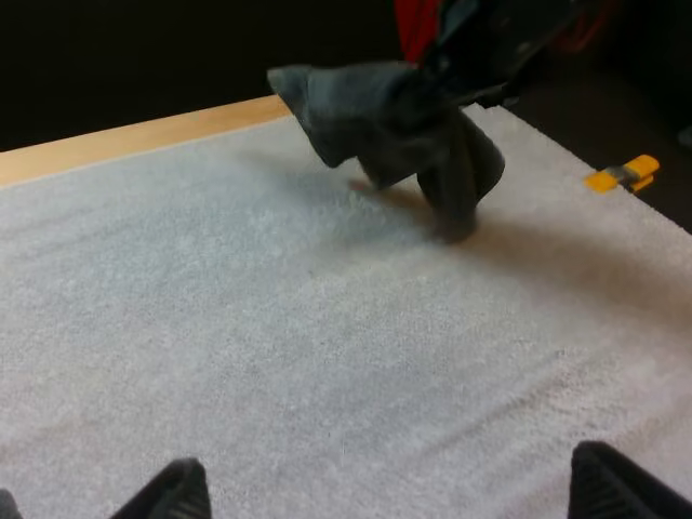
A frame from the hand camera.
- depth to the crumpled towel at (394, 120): 0.518 m
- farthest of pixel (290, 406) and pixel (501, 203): Pixel (501, 203)
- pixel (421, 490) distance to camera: 0.460 m
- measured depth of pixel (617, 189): 0.716 m
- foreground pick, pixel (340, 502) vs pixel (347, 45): Pixel (340, 502)
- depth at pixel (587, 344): 0.570 m
